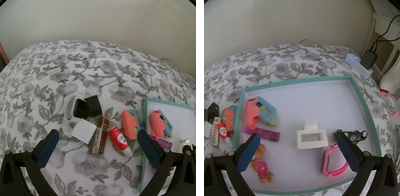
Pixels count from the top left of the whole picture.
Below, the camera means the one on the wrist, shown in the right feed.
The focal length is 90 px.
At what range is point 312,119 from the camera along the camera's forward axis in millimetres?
191

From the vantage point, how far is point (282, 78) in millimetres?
261

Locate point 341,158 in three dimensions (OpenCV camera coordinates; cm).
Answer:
(8.2, 11.8, 14.3)

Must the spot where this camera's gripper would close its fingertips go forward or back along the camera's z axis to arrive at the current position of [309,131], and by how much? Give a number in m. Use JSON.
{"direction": "forward", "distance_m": 0.028}

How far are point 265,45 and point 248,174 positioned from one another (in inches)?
21.53

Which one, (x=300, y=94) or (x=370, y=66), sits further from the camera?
(x=370, y=66)

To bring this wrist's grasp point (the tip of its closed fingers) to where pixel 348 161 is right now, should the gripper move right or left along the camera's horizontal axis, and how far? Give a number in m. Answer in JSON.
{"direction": "right", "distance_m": 0.052}

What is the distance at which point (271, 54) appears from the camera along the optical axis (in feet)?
1.139

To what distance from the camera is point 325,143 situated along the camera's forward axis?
0.447 ft

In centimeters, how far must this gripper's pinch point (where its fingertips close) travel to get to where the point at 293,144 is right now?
5.7

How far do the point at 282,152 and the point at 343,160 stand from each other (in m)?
0.124

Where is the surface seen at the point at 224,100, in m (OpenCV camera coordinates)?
(-0.248, 0.001, 0.223)

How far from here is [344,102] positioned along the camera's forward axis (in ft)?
0.707

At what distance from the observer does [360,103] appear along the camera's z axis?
0.202 meters

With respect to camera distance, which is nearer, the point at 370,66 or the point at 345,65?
the point at 370,66

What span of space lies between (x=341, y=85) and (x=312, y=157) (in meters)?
0.200

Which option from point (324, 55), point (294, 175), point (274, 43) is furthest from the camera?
point (274, 43)

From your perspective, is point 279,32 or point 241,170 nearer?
point 241,170

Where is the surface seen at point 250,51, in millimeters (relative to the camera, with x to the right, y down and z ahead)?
(-268, -253, 392)

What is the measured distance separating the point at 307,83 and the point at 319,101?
2.14 inches

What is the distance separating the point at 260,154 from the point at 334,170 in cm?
14.2

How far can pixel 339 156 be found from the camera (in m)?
0.146

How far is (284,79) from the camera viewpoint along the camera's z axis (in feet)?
0.848

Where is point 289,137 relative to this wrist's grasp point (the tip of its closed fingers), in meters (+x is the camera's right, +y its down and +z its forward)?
(-0.020, 0.029, 0.045)

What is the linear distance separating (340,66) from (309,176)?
337 millimetres

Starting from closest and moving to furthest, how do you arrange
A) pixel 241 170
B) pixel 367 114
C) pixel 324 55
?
1. pixel 241 170
2. pixel 367 114
3. pixel 324 55

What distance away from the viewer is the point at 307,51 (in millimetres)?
356
